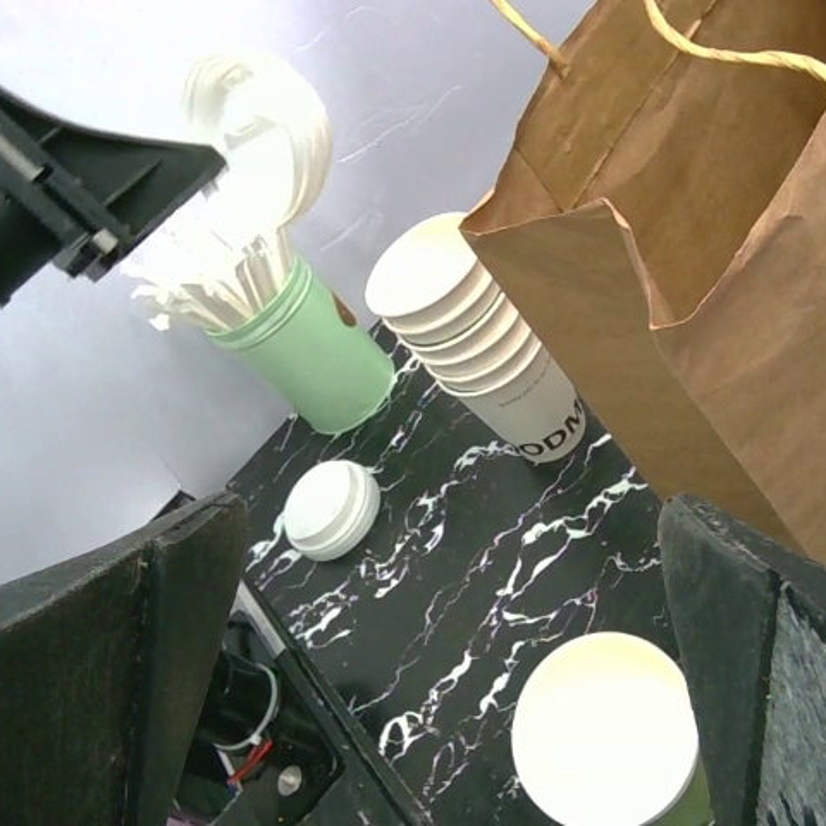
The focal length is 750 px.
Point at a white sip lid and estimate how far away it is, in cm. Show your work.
Location: (331, 508)
Opposite edges: (293, 546), (368, 472)
Apparent span = √((368 − 293)² + (546 − 472)²) = 105 px
Real span ≈ 8.9 cm
Distance from the camera = focal length × real span / apparent span = 750 × 8.9 / 105 = 63.6 cm
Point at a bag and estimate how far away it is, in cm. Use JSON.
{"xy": [792, 257], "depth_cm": 20.3}
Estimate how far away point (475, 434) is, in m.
0.647
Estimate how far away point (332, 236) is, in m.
0.795
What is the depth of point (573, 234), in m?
0.244
